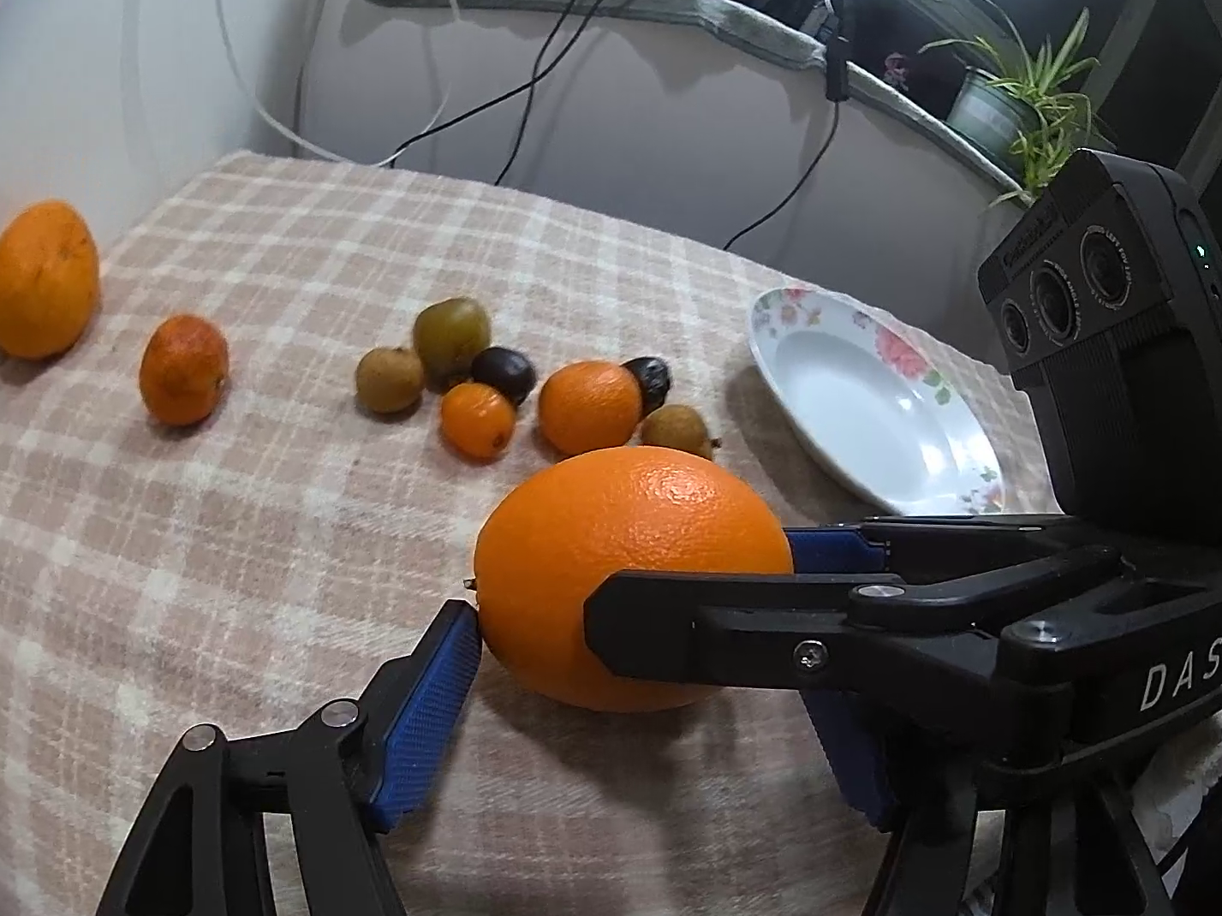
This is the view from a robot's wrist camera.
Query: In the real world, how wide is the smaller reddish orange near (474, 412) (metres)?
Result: About 0.027 m
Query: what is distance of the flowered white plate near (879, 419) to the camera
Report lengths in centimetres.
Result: About 28.9 cm
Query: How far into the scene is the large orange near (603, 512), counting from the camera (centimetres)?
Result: About 10.5 cm
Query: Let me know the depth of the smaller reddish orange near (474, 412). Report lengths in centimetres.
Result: About 17.2 cm
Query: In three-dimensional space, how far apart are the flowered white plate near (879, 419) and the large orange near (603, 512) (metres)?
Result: About 0.242 m
